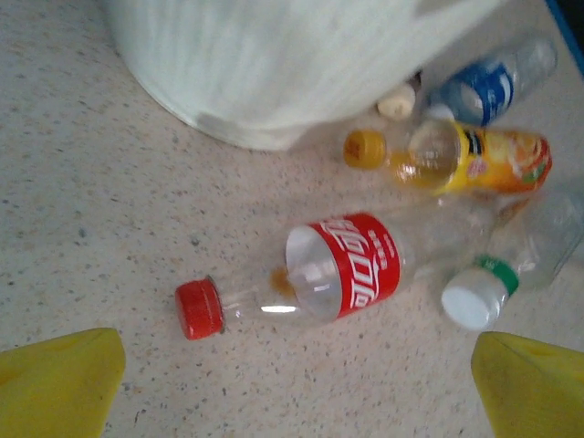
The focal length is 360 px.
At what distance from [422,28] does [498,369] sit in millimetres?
147

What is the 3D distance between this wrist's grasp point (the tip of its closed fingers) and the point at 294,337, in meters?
0.152

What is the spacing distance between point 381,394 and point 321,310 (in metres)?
0.089

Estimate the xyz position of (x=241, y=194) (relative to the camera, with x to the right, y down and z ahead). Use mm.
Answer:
(-36, -17, 254)

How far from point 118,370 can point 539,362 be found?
0.324ft

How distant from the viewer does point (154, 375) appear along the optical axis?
19.8 centimetres

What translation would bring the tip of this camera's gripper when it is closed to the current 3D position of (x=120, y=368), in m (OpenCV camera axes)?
(-0.047, 0.006, 0.001)

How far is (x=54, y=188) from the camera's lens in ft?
0.674

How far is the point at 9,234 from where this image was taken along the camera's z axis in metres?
0.190

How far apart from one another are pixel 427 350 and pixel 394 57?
8.58 inches

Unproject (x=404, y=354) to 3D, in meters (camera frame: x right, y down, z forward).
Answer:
(0.086, 0.103, 0.269)

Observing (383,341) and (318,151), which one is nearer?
(383,341)

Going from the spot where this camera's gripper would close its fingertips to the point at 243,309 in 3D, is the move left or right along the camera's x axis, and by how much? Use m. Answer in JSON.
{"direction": "left", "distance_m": 0.033}

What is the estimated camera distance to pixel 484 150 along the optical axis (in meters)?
0.288

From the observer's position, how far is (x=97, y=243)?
0.206 meters

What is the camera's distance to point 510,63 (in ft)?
1.107

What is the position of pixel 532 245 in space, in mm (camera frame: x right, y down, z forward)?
(191, 22, 280)

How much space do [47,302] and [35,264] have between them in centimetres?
2.2

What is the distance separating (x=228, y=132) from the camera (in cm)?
24.5

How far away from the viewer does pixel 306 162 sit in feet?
0.936

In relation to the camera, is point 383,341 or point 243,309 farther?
point 383,341

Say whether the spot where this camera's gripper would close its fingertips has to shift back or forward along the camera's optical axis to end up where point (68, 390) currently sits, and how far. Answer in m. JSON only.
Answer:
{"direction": "back", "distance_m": 0.020}

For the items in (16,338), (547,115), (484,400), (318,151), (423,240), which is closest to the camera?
(484,400)

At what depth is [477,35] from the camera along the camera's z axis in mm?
462

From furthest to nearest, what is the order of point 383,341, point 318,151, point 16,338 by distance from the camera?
point 318,151 > point 383,341 > point 16,338

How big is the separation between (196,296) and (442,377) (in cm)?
21.1
